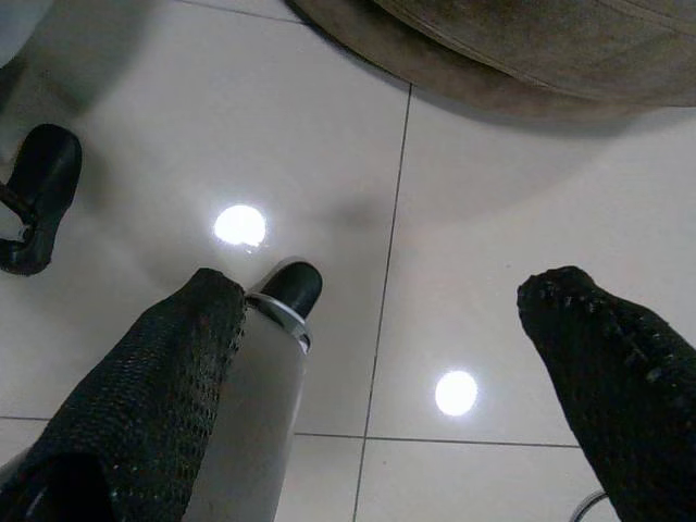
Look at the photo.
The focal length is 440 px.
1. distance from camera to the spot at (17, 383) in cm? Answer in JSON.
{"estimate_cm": 56.9}
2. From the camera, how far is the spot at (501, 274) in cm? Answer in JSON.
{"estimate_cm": 63.4}
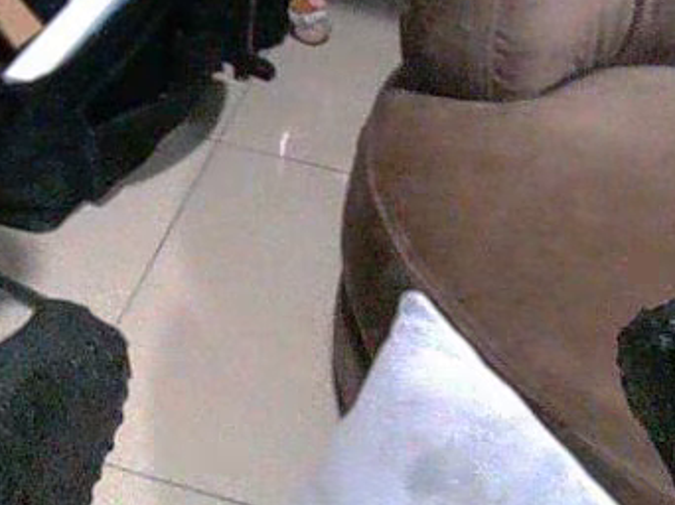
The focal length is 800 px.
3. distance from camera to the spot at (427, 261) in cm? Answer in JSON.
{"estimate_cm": 59.3}
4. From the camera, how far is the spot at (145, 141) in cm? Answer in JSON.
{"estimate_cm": 109.5}
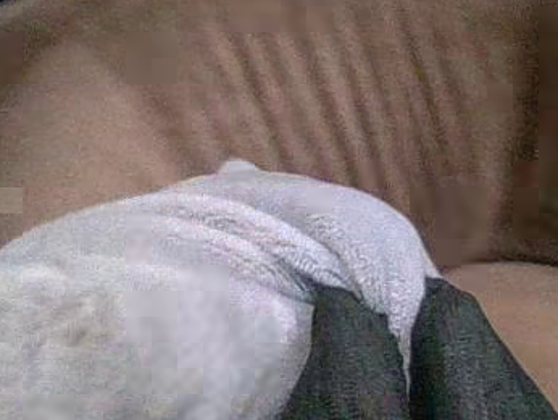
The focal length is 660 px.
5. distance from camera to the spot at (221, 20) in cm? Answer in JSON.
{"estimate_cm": 61.0}
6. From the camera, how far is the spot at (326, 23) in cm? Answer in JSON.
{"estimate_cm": 65.0}
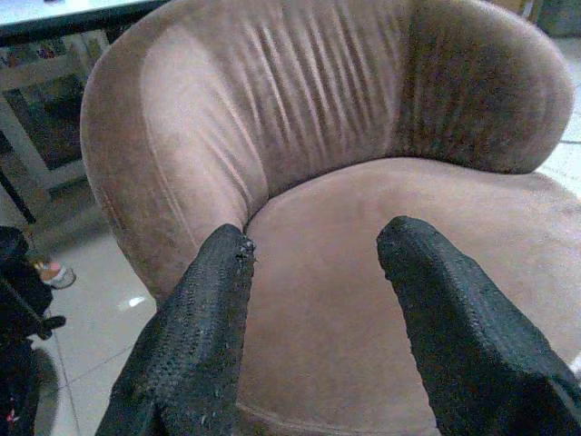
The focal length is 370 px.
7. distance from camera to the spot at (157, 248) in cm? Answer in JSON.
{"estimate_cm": 45.7}
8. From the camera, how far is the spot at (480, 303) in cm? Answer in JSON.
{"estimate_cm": 6.6}
